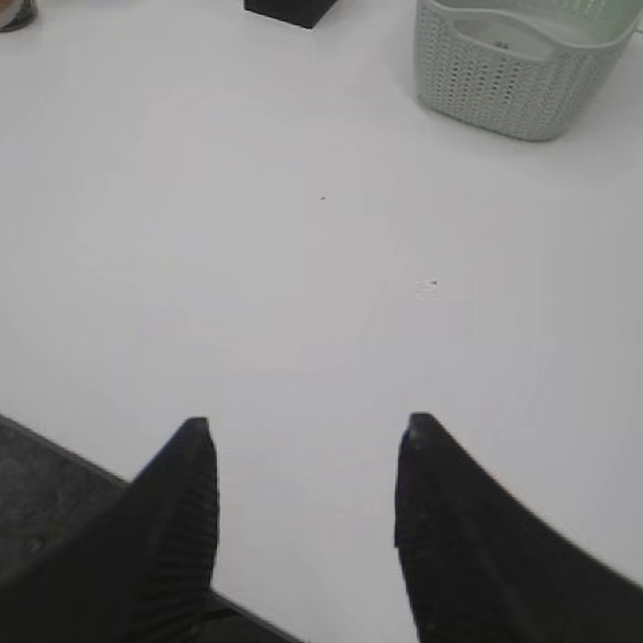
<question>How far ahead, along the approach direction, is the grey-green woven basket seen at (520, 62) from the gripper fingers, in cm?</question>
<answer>roughly 37.3 cm</answer>
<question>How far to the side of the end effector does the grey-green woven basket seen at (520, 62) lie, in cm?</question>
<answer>15.4 cm to the right</answer>
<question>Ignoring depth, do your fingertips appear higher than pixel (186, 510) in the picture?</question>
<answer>yes</answer>
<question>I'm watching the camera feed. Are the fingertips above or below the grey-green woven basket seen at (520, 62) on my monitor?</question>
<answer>below</answer>
